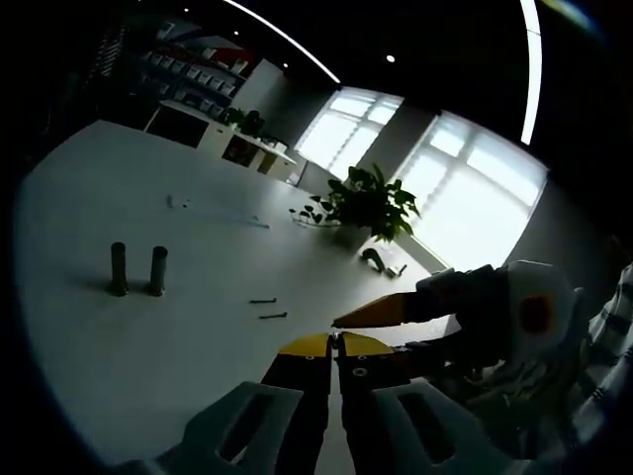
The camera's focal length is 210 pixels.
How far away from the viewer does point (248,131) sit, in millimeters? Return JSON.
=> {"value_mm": 3158}
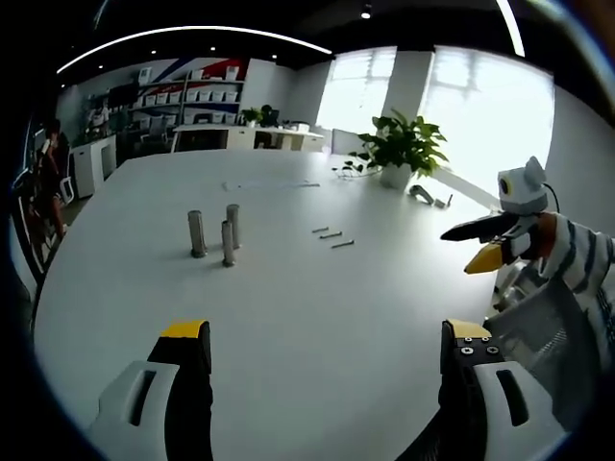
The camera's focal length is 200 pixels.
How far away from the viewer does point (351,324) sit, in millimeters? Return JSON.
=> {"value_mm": 220}
